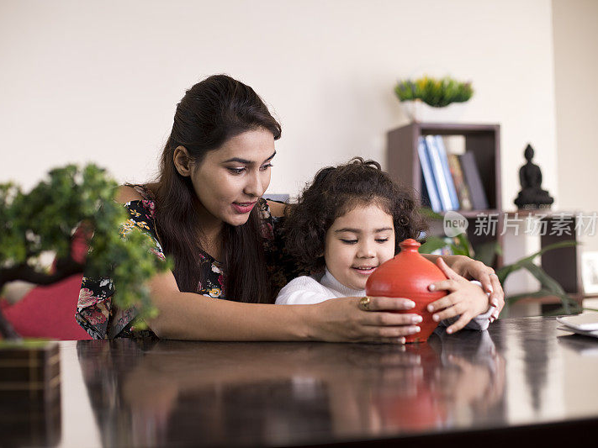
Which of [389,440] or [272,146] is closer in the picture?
[389,440]

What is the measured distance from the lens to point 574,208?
4018mm

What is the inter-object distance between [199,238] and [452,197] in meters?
1.79

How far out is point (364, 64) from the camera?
3.33 metres

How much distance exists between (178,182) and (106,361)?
750 mm

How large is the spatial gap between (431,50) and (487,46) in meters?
0.34

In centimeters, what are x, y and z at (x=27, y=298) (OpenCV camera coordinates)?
(-98, 27, 234)

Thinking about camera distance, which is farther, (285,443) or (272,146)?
(272,146)

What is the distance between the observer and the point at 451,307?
3.69ft

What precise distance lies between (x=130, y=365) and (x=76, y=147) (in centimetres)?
220

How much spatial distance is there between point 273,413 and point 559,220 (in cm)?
319

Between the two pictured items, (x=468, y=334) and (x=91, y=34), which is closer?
(x=468, y=334)

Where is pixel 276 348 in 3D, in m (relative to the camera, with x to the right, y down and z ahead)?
(-0.04, 0.20, 1.06)

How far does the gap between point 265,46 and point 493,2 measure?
1.32 meters

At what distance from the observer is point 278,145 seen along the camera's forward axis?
3.18 metres

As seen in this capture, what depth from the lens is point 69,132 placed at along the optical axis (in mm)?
2907

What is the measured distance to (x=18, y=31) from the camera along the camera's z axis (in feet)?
9.32

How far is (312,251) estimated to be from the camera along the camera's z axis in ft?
5.22

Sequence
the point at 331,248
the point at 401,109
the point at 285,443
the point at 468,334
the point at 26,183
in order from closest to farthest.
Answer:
the point at 285,443 < the point at 468,334 < the point at 331,248 < the point at 26,183 < the point at 401,109

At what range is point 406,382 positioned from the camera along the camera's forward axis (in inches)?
30.4

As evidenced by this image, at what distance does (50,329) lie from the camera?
90.8 inches

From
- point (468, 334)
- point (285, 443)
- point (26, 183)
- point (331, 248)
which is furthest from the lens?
point (26, 183)

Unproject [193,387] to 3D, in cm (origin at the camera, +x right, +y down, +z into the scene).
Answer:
(-12, 19, 75)
